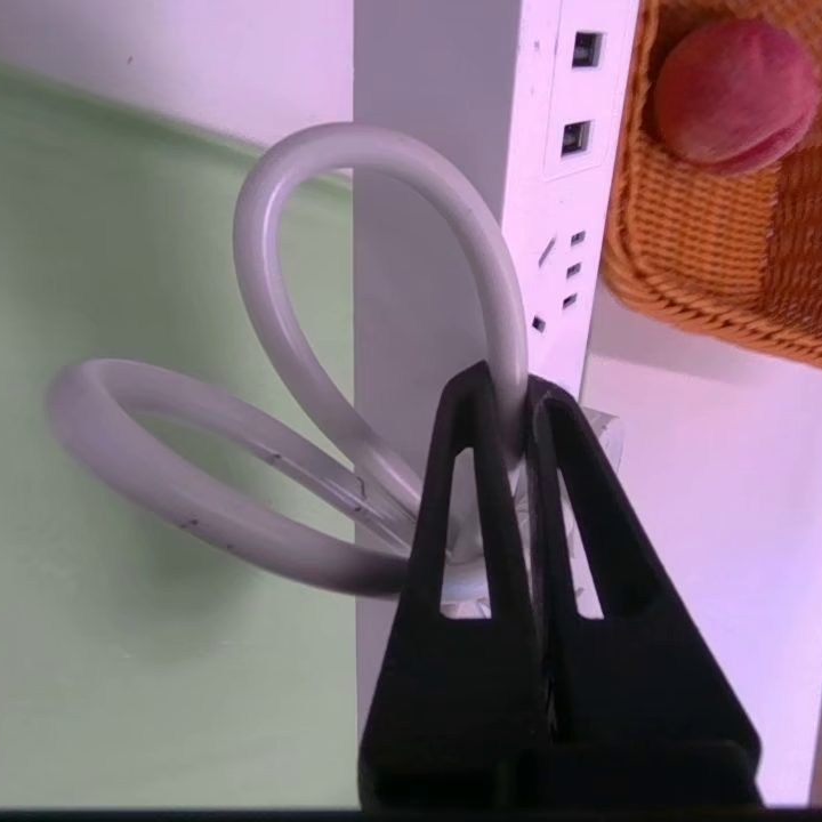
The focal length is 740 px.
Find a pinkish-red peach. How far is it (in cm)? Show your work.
Pixel: (735, 94)
Edges: (664, 60), (807, 132)
Size in the image = sqrt((807 - 664)^2 + (132 - 60)^2) = 160 px
Real size: about 7.8 cm
Depth = focal length * real size / size in the image = 740 * 7.8 / 160 = 36.1 cm
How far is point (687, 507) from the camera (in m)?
0.480
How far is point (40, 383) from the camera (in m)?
0.225
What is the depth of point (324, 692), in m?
0.304
